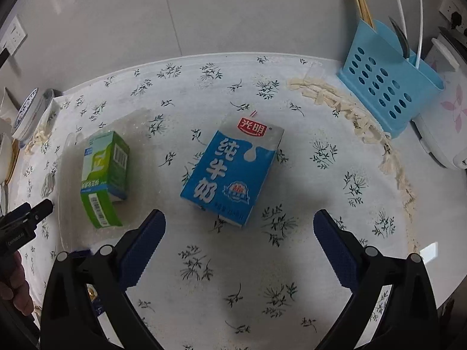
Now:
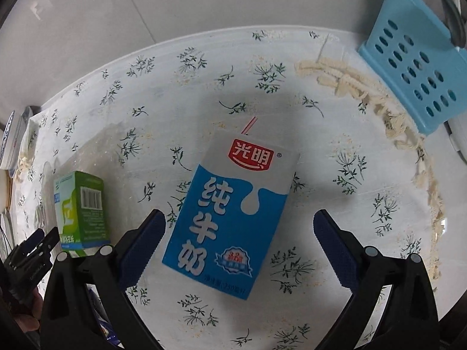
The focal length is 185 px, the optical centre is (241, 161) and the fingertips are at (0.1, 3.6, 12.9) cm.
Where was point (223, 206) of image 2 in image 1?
[231, 156]
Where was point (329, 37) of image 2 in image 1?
[314, 63]
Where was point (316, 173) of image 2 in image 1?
[297, 153]
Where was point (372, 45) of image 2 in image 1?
[347, 68]
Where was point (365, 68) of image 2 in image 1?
[339, 85]
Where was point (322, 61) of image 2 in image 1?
[307, 79]
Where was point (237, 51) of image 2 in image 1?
[245, 69]
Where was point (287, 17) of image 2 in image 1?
[285, 47]
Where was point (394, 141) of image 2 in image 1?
[361, 137]
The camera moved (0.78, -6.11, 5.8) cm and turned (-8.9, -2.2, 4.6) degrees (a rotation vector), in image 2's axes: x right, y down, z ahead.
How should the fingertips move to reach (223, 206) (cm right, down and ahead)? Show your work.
Match in image 1: (231, 156)
Lens distortion: small
With the camera's turn undone = (231, 156) rotated by (8.9, 2.2, -4.6) degrees = (236, 127)
Parallax in y = 127 - 206 = -79 px
Pixels from centre = 127 - 161 = -34 px
Depth = (focal length × move down - pixels from centre × move ahead) / parallax = (185 × (-6.11) - (-34) × 5.8) / (-79) = (-1130.35 - (-197.2)) / (-79) = -933.15 / (-79) = 11.8 cm
Right of the camera = (x - centre x) × depth / focal length = (223 - 241) × 11.8 / 185 = -1.1 cm
Down from the camera = (y - centre y) × depth / focal length = (206 - 161) × 11.8 / 185 = 2.9 cm
From the fingertips = (right, down, depth) - fingertips = (-1.1, 2.9, 11.8) - (0.1, 3.6, 12.9) = (-1.2, -0.7, -1.1) cm
If I closed now, would that point be between the fingertips? yes
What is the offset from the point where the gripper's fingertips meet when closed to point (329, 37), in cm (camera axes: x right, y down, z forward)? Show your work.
Match in image 1: (314, 63)
Lens distortion: too large to triangulate
Estimated depth ≈ 18.2 cm
Right of the camera ≈ 11.6 cm
Down from the camera ≈ -16.4 cm
From the fingertips = (right, down, depth) - fingertips = (11.6, -16.4, 18.2) - (0.1, 3.6, 12.9) = (11.5, -20.0, 5.3) cm
If I closed now, would that point be between the fingertips? no
